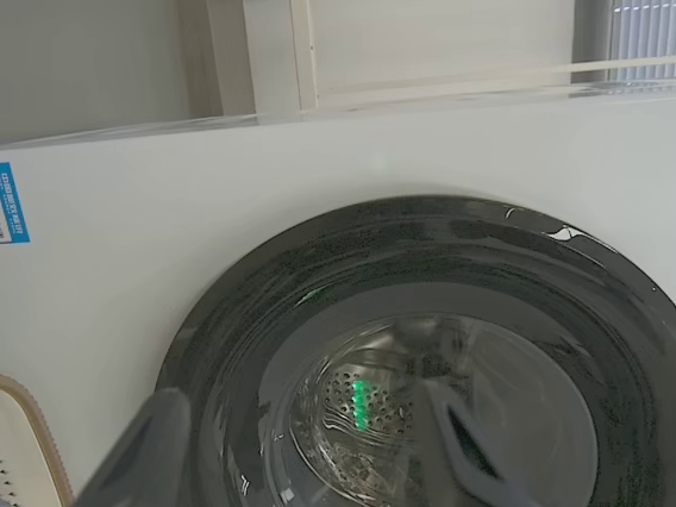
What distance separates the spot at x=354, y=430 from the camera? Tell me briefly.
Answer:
Maybe 54.8 centimeters.
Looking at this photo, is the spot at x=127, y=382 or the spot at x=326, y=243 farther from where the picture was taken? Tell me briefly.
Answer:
I'd go with the spot at x=127, y=382.
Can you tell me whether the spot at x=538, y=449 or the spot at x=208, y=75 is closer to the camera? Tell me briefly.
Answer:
The spot at x=538, y=449 is nearer the lens.
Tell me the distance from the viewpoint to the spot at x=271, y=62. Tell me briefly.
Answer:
The depth is 106.3 centimeters.
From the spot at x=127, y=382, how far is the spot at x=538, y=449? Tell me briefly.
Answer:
About 36.6 centimeters, straight-line.
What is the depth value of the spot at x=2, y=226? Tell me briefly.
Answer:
Close to 48.4 centimeters.
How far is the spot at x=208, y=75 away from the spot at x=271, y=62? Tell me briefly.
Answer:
~15.5 centimeters
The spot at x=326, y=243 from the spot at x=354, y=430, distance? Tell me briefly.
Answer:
Looks like 21.4 centimeters.
